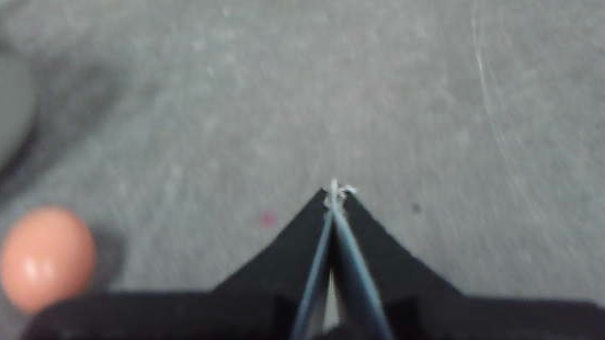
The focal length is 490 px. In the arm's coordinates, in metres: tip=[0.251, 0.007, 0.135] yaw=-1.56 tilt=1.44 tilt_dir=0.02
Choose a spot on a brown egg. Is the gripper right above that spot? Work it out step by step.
Brown egg: pixel (48, 250)
Spot straight below the gripper: below the picture
Gap right in the picture ≈ -0.153 m
Gap up in the picture ≈ 0.079 m
Picture right, in the arm's axes = (cos(yaw), sin(yaw)) = (cos(-1.56), sin(-1.56)) = (0.011, -1.000)
Picture up, in the arm's axes = (-sin(yaw), cos(yaw)) = (1.000, 0.011)
Move = gap right · picture right + gap up · picture up = -0.153 · (0.011, -1.000) + 0.079 · (1.000, 0.011) = (0.077, 0.154) m
Goal = tip + move = (0.251, 0.007) + (0.077, 0.154) = (0.328, 0.161) m
Length of the move = √(0.077² + 0.154²) = 0.172 m
Lined up (within 0.02 m)? 0.172 ≥ 0.02, so no
